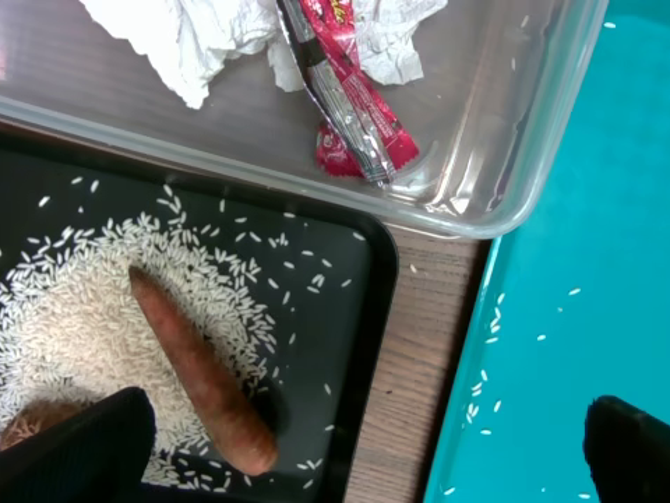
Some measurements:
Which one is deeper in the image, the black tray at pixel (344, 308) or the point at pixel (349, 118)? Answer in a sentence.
My answer is the black tray.
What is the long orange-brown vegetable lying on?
White rice grains
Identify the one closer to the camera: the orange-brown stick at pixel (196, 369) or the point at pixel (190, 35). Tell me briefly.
The point at pixel (190, 35), I think.
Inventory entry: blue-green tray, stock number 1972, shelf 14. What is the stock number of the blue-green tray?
The stock number of the blue-green tray is 1972.
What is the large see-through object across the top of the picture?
A clear plastic container
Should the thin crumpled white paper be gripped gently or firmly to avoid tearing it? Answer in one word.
Gently
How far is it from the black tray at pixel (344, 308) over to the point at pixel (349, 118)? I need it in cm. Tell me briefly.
Looks like 10.5cm.
